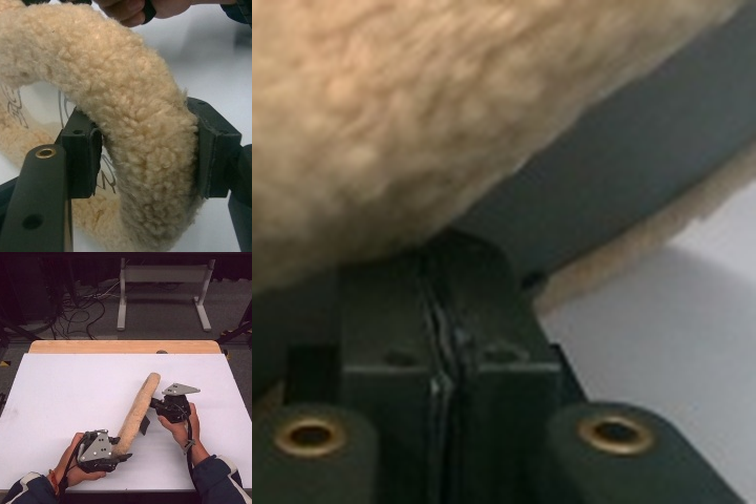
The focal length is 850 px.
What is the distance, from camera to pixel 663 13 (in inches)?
3.90

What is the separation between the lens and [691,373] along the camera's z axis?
188 mm

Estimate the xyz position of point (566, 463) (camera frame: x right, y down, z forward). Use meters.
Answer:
(0.005, 0.017, 0.069)

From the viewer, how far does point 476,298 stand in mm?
89

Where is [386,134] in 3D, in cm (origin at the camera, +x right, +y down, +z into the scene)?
(-1.1, -1.1, 8.0)

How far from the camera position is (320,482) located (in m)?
0.06

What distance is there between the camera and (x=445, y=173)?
88 mm

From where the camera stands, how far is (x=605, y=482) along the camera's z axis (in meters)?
0.07

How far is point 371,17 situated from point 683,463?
0.187ft

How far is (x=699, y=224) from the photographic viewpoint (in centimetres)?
21.4

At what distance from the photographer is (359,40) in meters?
0.10

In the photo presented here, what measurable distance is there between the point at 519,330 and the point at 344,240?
2.1 cm

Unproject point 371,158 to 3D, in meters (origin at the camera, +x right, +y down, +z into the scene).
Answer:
(-0.013, -0.009, 0.081)

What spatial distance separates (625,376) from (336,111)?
11.7 cm

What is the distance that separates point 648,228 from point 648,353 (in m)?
0.03

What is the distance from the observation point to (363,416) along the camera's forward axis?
7.2 cm
